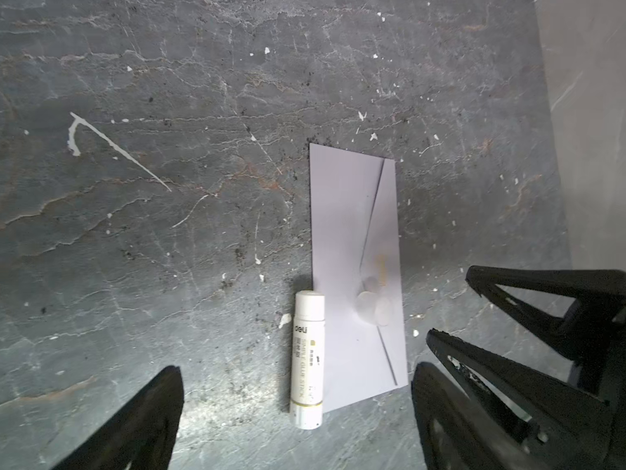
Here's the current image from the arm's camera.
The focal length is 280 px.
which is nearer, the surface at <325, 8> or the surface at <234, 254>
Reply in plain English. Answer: I'd say the surface at <234, 254>.
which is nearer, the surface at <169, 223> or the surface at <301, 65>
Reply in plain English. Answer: I'd say the surface at <169, 223>.
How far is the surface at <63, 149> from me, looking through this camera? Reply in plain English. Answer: It's 15.7 cm away.
